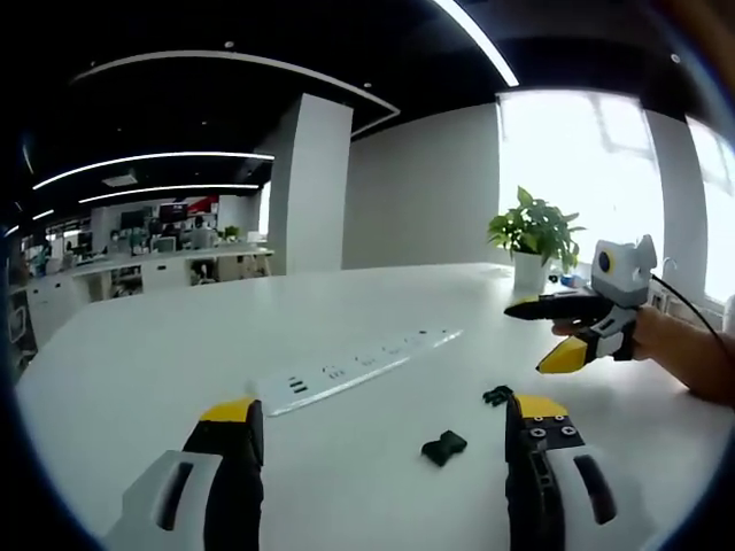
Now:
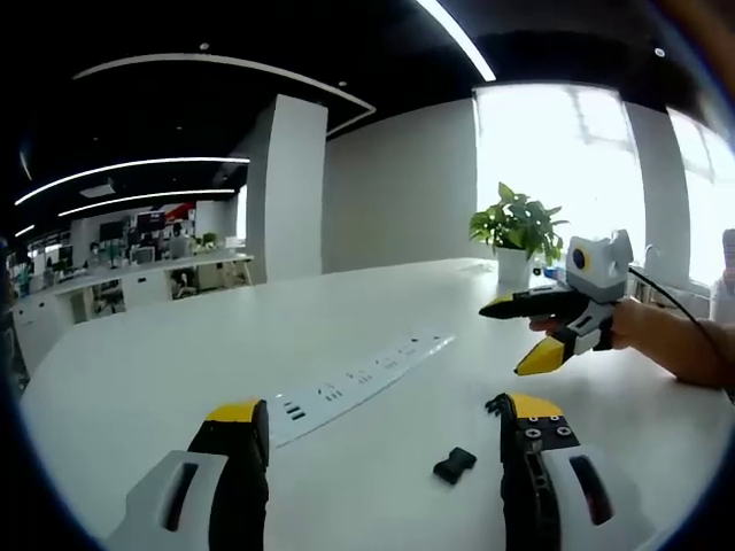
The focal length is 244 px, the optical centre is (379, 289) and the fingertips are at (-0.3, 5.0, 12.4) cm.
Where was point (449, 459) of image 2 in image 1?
[439, 441]
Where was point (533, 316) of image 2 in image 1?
[556, 319]
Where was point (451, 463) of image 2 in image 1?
[441, 445]
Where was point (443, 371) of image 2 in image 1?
[448, 361]
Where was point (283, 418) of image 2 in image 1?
[285, 391]
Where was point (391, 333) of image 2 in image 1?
[399, 326]
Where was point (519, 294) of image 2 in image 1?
[544, 296]
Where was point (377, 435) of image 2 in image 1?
[373, 413]
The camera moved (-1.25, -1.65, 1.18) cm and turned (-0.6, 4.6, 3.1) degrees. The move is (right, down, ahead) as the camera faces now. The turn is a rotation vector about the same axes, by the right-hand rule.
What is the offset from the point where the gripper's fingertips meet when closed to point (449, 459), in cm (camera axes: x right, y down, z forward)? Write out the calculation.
Same point in image 1: (439, 441)
Lens distortion: too large to triangulate
Depth ~ 13.4 cm
Right of the camera ~ 4.9 cm
Down from the camera ~ 11.8 cm
From the fingertips = (right, down, depth) - fingertips = (4.9, 11.8, 13.4) - (-0.3, 5.0, 12.4) = (5.2, 6.8, 1.0) cm
Is that point where the fingertips would close? no
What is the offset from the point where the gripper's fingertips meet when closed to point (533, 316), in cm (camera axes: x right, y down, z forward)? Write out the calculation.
Same point in image 1: (556, 319)
Lens distortion: too large to triangulate
Depth ~ 26.9 cm
Right of the camera ~ 20.0 cm
Down from the camera ~ 3.5 cm
From the fingertips = (right, down, depth) - fingertips = (20.0, 3.5, 26.9) - (-0.3, 5.0, 12.4) = (20.3, -1.5, 14.5) cm
Is that point where the fingertips would close? no
